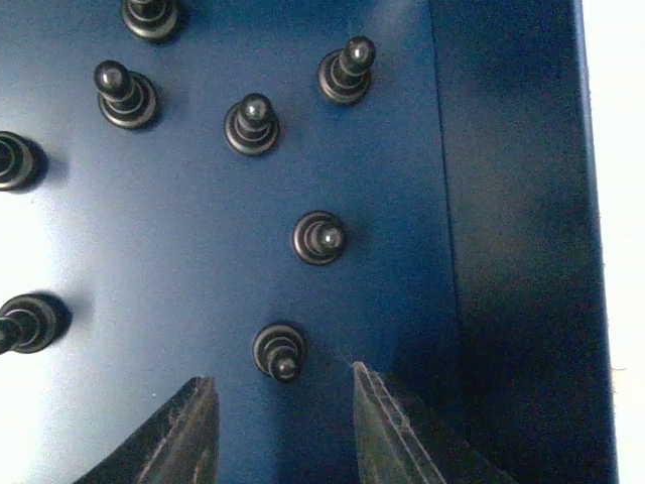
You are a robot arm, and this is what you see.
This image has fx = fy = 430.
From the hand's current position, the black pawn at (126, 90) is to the left.
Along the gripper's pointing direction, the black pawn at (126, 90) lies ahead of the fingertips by 3.5 cm.
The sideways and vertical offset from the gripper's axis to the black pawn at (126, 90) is 4.1 cm left and 6.1 cm up.
